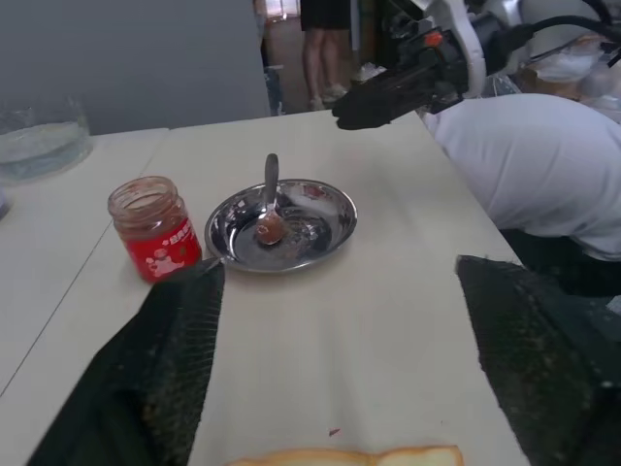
Of the two, point [429, 59] and point [616, 175], the farther is point [616, 175].
Point [343, 405] has a depth from the camera of 0.23 m.
The actual distance between point [388, 382] and point [343, 405] is close to 0.03 m.
The distance from the camera to point [388, 382] is 0.24 m.
The camera sees point [77, 136] at a depth of 0.56 m.
From the lens, point [272, 412] is about 0.23 m away.
